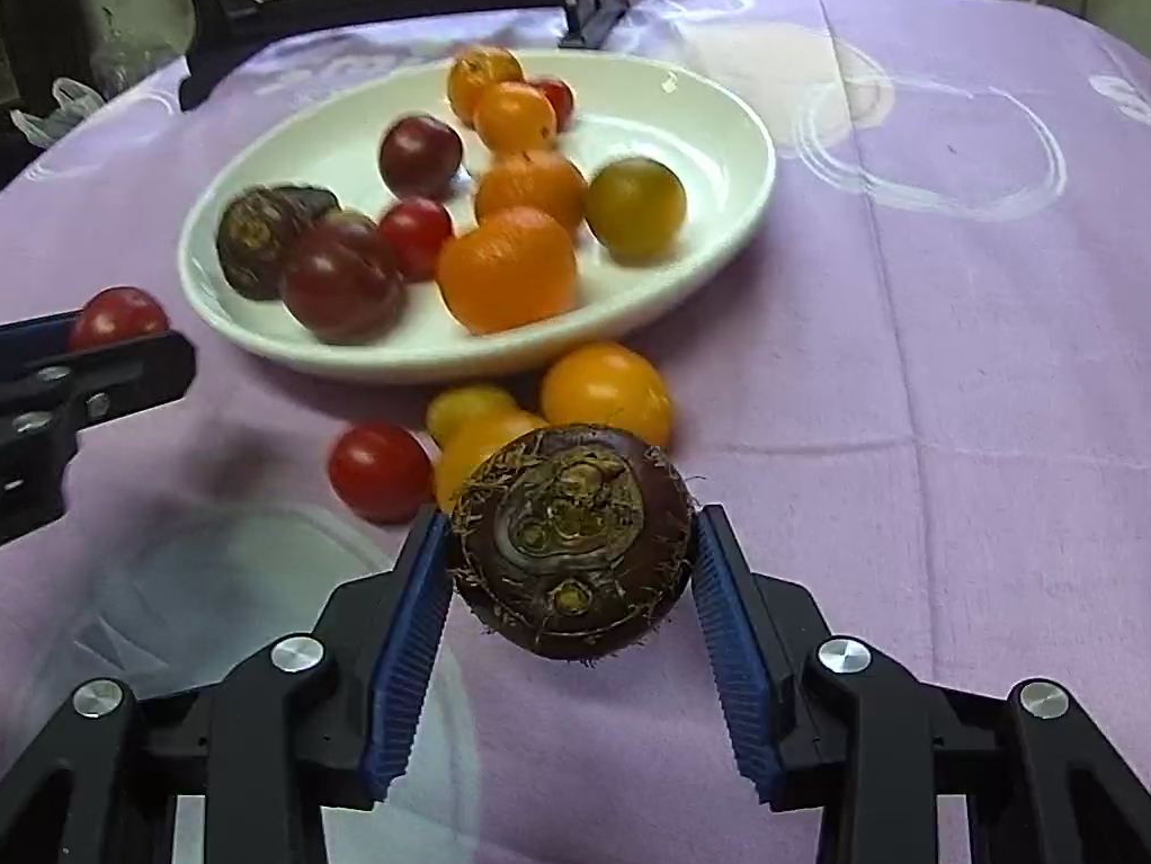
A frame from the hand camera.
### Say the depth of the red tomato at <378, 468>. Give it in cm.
Somewhere near 18.3 cm.

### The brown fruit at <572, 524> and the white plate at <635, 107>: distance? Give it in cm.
Around 28.1 cm, point to point.

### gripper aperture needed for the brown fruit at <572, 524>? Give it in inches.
Approximately 1.5 in.

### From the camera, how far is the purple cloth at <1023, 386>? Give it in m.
I'd say 0.199 m.

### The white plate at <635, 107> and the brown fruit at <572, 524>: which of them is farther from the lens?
The white plate.

